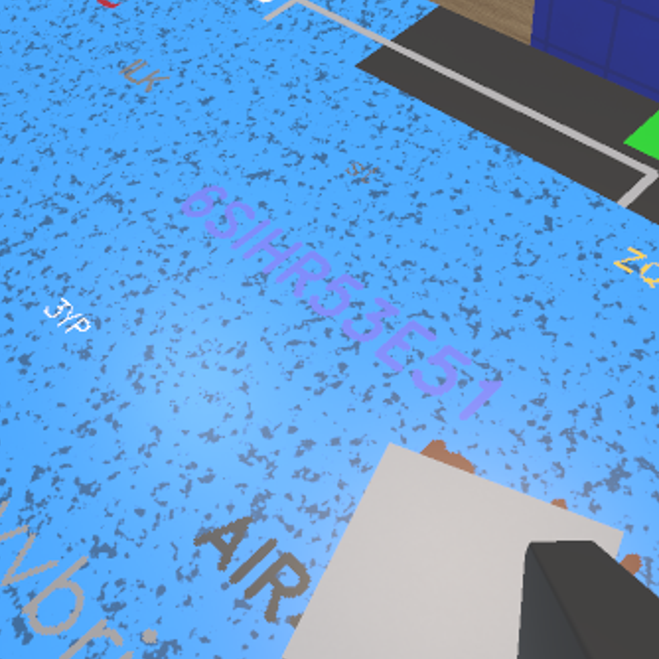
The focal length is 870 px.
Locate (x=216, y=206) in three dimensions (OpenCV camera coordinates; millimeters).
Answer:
(-31, -34, 236)

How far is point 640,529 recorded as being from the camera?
0.171 metres

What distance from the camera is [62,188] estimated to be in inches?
9.69

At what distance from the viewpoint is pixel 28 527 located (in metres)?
0.183

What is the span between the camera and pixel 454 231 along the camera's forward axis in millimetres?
222

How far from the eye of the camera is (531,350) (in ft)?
0.650

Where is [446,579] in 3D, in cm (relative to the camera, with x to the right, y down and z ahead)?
(1.7, 3.7, 12.9)

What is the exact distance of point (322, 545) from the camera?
0.573 ft

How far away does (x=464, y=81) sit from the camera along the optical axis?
0.845ft

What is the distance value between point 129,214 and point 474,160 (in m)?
0.095

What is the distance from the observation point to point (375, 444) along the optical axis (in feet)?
0.615

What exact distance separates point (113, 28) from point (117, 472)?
17.1 cm

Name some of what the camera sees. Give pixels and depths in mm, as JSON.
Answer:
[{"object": "cube", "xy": [433, 630], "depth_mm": 125}]

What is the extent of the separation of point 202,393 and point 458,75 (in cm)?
12.8
